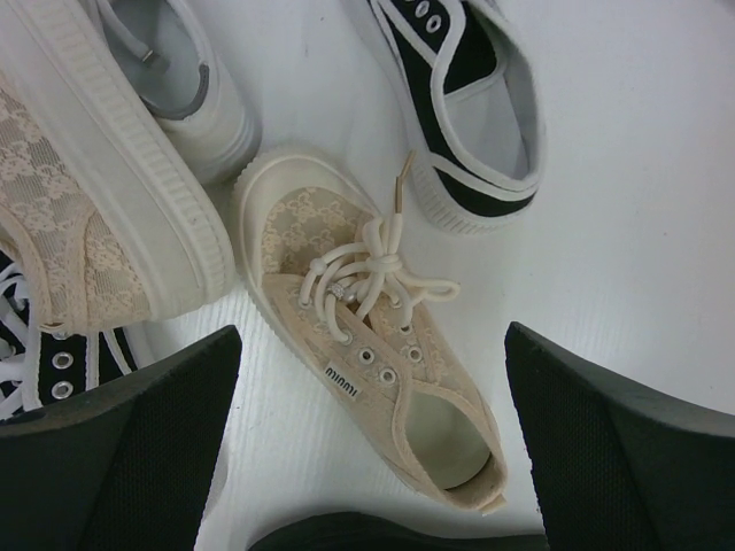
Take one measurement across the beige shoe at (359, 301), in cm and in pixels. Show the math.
Physical size: about 22.3 cm
Edges: (285, 149), (461, 508)
Size in the image = sqrt((461 - 285)^2 + (508 - 149)^2) = 400 px
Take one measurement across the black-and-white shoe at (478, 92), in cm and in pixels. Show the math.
Physical size: about 8.0 cm
Edges: (405, 120), (532, 72)
Size in the image = sqrt((532 - 405)^2 + (120 - 72)^2) = 136 px
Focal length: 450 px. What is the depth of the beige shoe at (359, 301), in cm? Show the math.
Depth = focal length * physical size / size in the image = 450 * 22.3 / 400 = 25.1 cm
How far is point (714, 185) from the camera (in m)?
0.353
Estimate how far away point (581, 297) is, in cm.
33.9
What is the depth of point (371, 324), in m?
0.252
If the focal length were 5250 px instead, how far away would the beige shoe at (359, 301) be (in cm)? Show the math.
Depth = focal length * physical size / size in the image = 5250 * 22.3 / 400 = 292.7 cm
